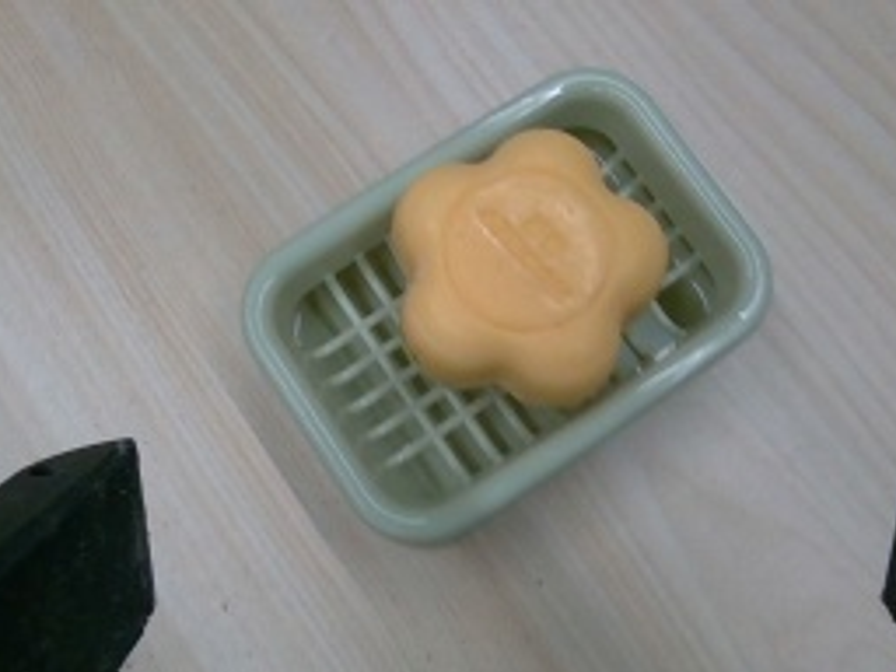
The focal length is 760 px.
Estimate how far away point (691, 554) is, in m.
0.21
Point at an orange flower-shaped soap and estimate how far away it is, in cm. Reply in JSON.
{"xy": [523, 264], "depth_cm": 17.0}
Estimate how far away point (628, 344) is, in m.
0.21
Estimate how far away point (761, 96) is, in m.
0.23
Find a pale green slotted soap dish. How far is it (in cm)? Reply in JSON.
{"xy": [411, 502], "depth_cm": 20.0}
